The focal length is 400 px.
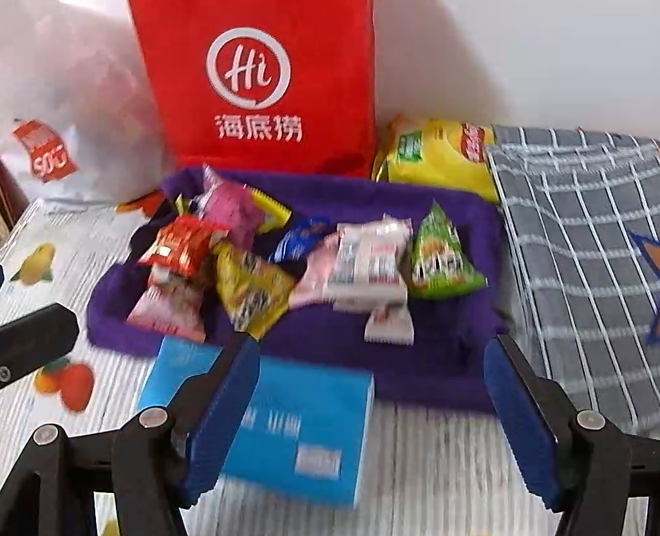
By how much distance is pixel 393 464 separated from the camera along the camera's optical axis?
26.1 cm

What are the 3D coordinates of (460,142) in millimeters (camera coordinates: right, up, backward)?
(143, 139, -408)

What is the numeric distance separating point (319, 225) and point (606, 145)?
1.112ft

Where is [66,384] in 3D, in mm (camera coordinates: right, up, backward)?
(-254, -115, -308)

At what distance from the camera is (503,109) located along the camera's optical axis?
0.438m

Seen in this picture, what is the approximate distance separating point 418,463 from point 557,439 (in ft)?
0.741

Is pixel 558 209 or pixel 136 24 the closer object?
pixel 136 24

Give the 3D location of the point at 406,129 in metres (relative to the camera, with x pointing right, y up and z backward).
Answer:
(0.084, 0.156, -0.420)

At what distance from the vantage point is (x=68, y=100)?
1.048 ft

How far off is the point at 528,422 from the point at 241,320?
10.63 inches

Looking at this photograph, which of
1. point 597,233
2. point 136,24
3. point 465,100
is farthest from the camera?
point 465,100

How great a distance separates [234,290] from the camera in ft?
1.012

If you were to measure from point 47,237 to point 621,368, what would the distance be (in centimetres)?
64.6

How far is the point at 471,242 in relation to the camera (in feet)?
1.129

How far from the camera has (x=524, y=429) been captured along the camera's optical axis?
7.3 cm

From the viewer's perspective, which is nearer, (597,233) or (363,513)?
(363,513)

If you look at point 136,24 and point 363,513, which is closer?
point 363,513

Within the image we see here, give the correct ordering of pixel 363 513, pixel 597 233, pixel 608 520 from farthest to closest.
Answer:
pixel 597 233, pixel 363 513, pixel 608 520

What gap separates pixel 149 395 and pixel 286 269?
16.9 centimetres

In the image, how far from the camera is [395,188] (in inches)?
15.32

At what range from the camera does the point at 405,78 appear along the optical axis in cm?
43.0

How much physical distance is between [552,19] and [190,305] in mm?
485

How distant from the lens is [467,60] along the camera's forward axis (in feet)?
1.308
